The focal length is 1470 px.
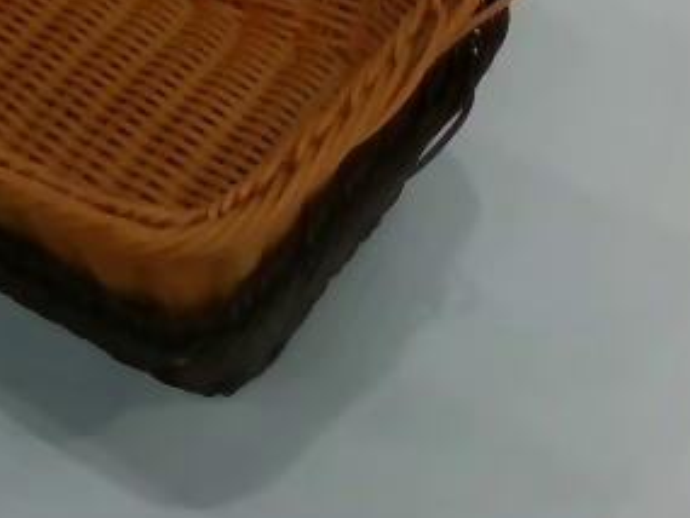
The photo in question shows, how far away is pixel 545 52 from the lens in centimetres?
66.5

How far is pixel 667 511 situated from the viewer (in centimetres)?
53.5

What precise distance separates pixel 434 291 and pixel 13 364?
16.7 cm

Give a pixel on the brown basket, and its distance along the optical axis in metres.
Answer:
(39, 6), 0.607 metres

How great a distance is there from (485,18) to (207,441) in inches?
7.17

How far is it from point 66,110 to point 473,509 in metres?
0.219

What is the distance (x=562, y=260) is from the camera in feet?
1.965

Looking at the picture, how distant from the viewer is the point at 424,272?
1.942 ft

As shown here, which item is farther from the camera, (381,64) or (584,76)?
(584,76)

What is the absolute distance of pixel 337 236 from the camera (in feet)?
1.594

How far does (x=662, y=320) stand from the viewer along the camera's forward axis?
584 mm

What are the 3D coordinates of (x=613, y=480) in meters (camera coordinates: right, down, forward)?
(0.096, 0.080, 0.542)

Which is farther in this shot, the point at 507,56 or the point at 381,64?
the point at 507,56

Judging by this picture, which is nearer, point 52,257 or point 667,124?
point 52,257

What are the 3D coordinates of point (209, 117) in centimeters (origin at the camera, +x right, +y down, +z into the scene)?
(-5.2, -5.5, 57.3)

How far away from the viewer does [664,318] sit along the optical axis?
0.585 meters

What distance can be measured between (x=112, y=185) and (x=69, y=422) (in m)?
0.091

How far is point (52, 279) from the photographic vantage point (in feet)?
1.536
